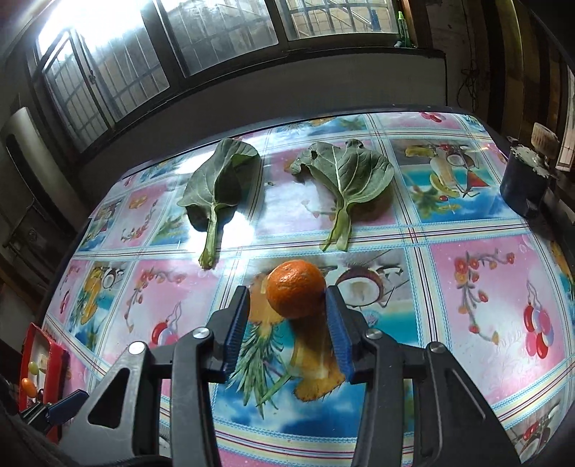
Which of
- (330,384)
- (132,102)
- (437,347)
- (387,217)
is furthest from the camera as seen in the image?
(132,102)

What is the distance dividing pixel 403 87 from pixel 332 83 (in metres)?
0.35

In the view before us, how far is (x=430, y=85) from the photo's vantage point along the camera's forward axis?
71.0 cm

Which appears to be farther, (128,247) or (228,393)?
(128,247)

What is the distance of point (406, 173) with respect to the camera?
0.20 meters

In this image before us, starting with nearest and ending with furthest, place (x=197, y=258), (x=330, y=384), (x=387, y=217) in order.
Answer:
(x=330, y=384) → (x=387, y=217) → (x=197, y=258)

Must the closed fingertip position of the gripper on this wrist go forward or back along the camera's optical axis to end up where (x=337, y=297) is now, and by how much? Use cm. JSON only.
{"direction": "back", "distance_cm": 2.5}

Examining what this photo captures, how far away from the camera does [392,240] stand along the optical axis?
155 millimetres

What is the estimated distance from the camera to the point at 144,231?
0.26 metres

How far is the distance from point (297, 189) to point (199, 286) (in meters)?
0.13

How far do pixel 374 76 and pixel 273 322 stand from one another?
42.13 inches

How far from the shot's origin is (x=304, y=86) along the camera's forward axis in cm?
82.1

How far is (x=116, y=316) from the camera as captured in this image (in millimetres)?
172

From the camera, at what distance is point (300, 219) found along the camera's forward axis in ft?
0.64

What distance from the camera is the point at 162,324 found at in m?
0.15

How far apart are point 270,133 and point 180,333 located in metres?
0.28

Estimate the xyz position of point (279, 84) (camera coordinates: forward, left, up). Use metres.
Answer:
(0.823, 0.026, 0.686)

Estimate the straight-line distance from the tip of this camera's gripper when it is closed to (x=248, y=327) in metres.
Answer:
0.04

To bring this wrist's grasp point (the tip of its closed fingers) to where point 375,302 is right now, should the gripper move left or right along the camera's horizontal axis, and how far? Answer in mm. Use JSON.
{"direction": "right", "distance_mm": 57}

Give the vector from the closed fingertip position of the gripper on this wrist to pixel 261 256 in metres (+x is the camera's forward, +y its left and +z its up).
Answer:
(0.049, 0.021, 0.021)

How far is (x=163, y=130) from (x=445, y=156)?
127.3 cm

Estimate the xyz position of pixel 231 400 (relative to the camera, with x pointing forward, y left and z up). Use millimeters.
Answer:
(107, 33, -101)

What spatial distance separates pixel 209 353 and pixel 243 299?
3.8 centimetres

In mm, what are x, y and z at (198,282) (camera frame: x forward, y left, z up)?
(176, 73, -39)

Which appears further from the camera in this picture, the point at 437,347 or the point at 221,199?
the point at 221,199

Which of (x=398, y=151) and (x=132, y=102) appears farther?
(x=132, y=102)

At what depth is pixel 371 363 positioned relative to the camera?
0.06 m
